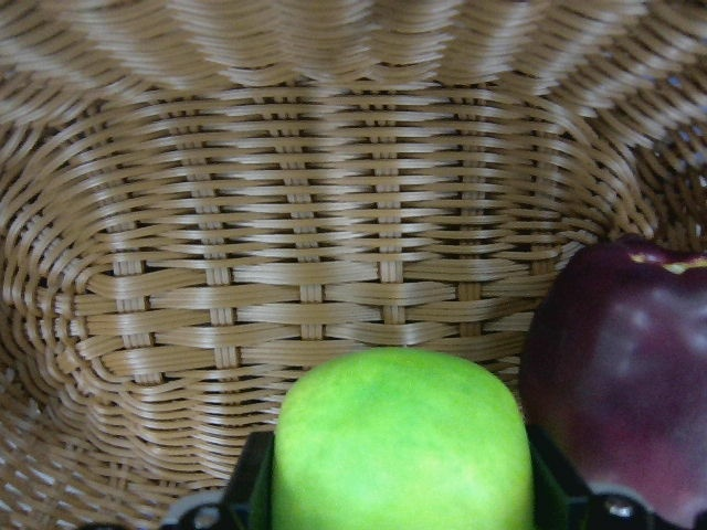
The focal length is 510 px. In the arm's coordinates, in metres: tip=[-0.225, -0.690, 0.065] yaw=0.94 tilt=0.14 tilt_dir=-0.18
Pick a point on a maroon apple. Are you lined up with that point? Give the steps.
Maroon apple: pixel (614, 356)
Going straight down, the gripper lands at: (378, 381)
Offset right in the image ≈ 0.064 m
Offset up in the image ≈ 0.031 m
Image right, in the arm's axes = (cos(yaw), sin(yaw)) = (cos(0.94), sin(0.94)) = (0.590, 0.808)
Image up, in the arm's axes = (-sin(yaw), cos(yaw)) = (-0.808, 0.590)
Move = offset right × image right + offset up × image up = 0.064 × (0.590, 0.808) + 0.031 × (-0.808, 0.590) = (0.013, 0.070) m
New position = tip + move = (-0.225, -0.690) + (0.013, 0.070) = (-0.212, -0.620) m
Distance to move = √(0.013² + 0.070²) = 0.071 m
Lined up (within 0.02 m)? 0.071 ≥ 0.02, so no
